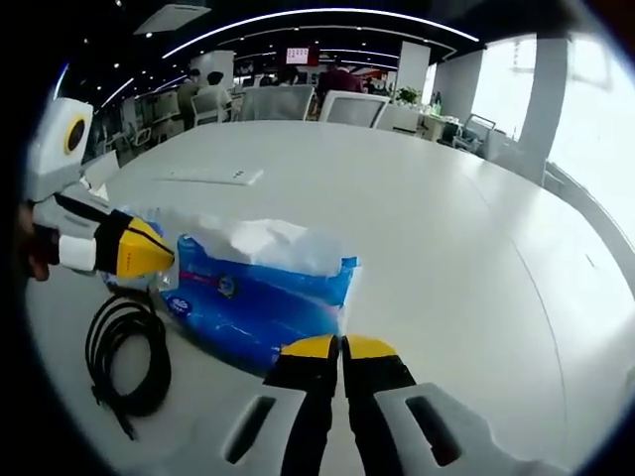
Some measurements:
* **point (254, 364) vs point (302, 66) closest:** point (254, 364)
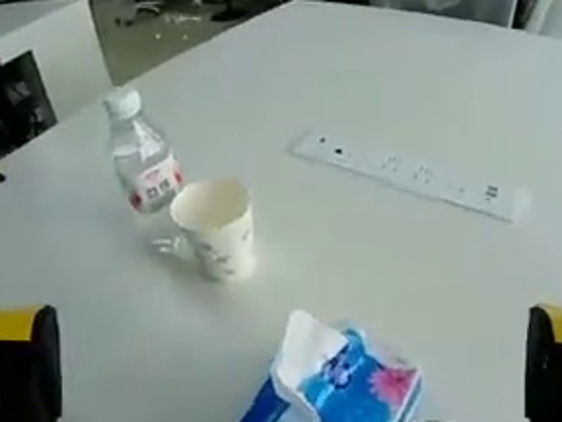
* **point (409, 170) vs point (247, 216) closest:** point (247, 216)
